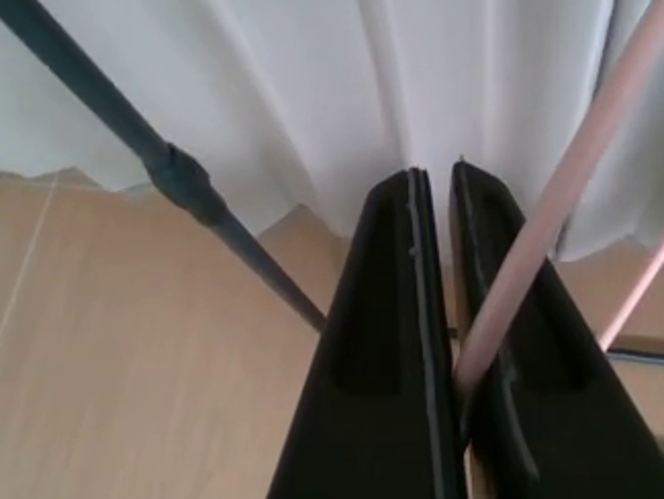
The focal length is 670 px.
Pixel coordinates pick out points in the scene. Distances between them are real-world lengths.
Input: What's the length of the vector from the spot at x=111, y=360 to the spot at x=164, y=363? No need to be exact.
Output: Approx. 0.1 m.
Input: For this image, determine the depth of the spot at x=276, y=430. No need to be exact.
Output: Approx. 1.2 m.
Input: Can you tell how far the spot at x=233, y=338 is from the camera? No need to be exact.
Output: Approx. 1.3 m.
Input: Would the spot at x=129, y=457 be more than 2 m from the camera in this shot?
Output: No.
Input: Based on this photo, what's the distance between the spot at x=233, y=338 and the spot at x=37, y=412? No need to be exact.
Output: Approx. 0.4 m.
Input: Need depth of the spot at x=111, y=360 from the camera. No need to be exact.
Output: Approx. 1.4 m.
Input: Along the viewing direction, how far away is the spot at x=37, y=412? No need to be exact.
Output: Approx. 1.4 m.
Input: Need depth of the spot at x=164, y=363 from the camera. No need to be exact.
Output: Approx. 1.3 m.
